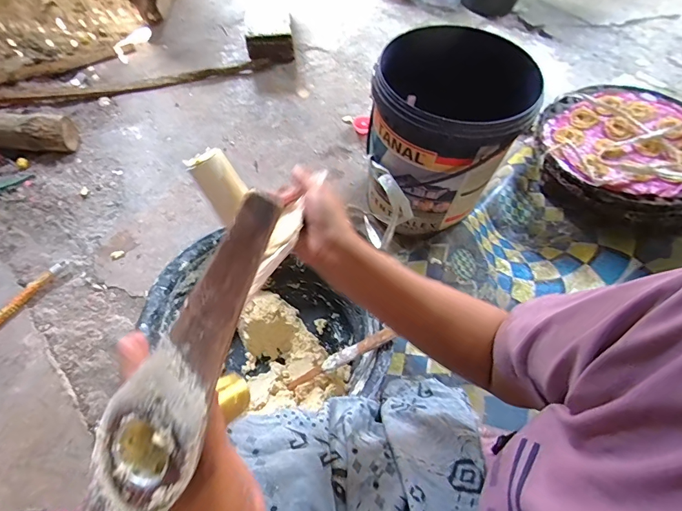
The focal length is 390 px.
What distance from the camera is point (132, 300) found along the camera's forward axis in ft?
2.801

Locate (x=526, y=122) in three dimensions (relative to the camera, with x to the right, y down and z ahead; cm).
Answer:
(31.2, -22.6, 66.2)

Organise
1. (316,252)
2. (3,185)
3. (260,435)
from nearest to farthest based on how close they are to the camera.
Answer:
(316,252) → (260,435) → (3,185)

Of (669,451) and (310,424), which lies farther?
(310,424)

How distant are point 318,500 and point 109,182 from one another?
98.3 cm

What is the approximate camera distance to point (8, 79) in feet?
3.908

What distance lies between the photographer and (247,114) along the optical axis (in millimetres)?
1181

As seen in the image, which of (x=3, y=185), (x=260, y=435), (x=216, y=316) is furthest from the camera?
(x=3, y=185)

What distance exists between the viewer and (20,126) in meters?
1.009

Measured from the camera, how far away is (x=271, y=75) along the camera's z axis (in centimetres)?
128.3

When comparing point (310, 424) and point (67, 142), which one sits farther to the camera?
point (67, 142)

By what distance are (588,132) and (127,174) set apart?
48.93 inches

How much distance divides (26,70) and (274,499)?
1.537 metres

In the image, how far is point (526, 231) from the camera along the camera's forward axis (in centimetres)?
99.8

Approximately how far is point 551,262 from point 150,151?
1.108 meters

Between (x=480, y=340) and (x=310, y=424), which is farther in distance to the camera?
(x=310, y=424)

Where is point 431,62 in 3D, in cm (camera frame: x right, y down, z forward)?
(19.7, -42.2, 84.1)

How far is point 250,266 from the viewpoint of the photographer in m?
0.200

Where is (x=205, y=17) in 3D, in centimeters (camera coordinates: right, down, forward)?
(-52.9, -92.8, 145.0)

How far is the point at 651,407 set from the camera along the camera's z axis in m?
0.215

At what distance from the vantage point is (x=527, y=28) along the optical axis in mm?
1464

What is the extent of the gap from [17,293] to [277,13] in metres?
1.176

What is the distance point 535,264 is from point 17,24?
183.5 cm
